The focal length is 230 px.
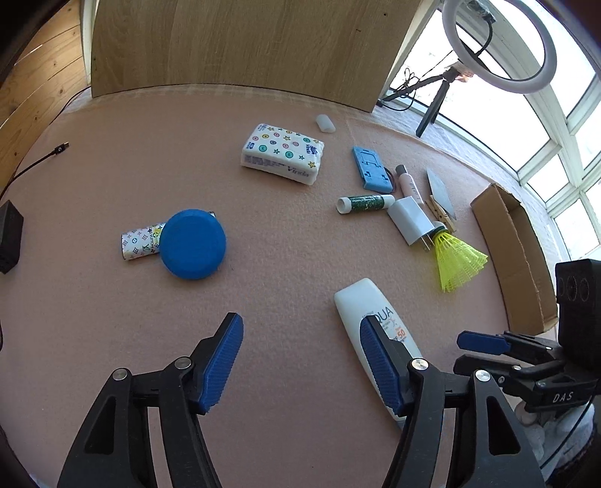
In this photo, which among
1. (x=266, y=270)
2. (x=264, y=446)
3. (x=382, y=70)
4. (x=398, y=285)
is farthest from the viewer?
(x=382, y=70)

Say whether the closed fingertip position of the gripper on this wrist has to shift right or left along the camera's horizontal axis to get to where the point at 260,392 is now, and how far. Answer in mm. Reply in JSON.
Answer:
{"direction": "left", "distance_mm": 27}

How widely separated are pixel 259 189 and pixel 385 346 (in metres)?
0.175

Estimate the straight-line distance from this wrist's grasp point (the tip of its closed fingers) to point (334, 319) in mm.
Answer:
51

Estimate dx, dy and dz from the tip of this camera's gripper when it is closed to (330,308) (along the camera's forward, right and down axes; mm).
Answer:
(45, 23, 5)

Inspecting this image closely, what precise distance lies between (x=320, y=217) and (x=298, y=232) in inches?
1.14

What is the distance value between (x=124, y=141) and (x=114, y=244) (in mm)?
147

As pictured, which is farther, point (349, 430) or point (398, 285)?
point (398, 285)

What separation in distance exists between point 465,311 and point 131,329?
0.327m

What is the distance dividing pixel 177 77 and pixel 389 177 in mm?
375

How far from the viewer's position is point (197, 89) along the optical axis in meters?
0.269

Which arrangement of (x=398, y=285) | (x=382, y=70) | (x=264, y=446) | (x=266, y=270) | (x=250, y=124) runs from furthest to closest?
(x=382, y=70) > (x=250, y=124) > (x=398, y=285) > (x=266, y=270) > (x=264, y=446)

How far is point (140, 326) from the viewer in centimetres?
12.8

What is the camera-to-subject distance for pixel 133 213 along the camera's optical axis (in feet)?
0.527

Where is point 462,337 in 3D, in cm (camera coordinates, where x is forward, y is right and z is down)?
(18.3, 16.4, 8.3)

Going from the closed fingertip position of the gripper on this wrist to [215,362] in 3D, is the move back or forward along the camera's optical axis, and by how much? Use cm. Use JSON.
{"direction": "back", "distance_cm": 5.4}

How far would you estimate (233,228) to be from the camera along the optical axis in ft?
0.597

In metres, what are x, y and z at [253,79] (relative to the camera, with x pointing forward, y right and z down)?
(0.293, -0.080, -0.291)

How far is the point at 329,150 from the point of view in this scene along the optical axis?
0.265 m

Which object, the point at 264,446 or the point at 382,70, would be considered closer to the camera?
the point at 264,446

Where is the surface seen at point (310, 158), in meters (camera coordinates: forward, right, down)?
(0.204, 0.008, -0.091)

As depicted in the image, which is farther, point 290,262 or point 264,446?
point 290,262

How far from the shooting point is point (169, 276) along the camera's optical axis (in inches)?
5.91

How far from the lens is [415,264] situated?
0.725 ft

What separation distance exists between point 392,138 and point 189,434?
0.427 metres

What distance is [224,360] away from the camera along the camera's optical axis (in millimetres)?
86

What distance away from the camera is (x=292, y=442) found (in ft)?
0.401
